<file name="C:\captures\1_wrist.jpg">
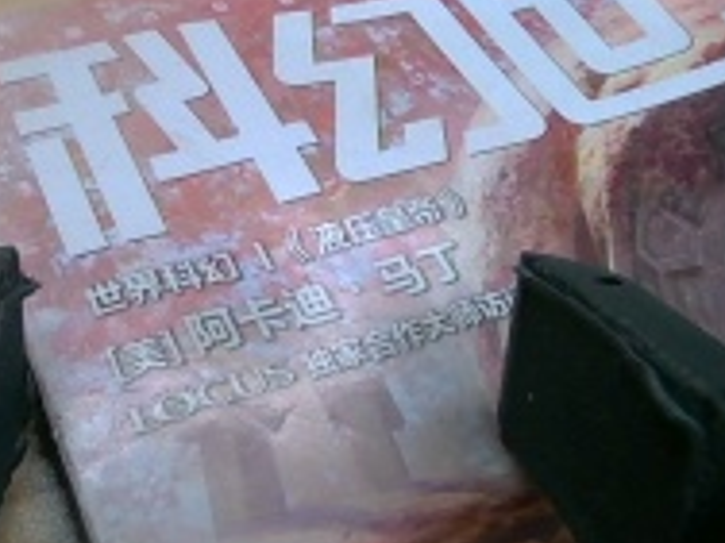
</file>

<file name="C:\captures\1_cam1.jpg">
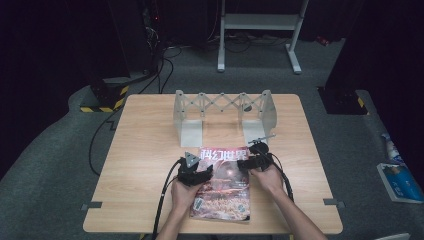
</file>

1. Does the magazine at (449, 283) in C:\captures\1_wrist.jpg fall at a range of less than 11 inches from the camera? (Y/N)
Y.
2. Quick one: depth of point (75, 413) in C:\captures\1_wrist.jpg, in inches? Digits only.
3.9
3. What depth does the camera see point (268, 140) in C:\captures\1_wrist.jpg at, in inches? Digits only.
5.2
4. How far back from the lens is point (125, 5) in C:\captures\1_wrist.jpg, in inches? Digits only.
5.6
